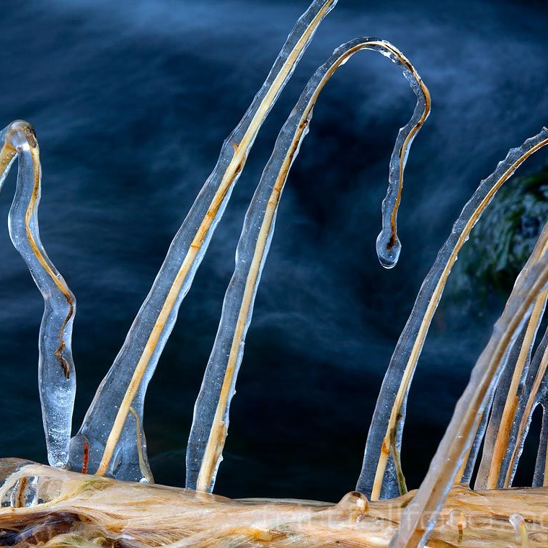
From the camera, how far is the ice sheath at [261, 241], in cm? Answer: About 47.8 cm.
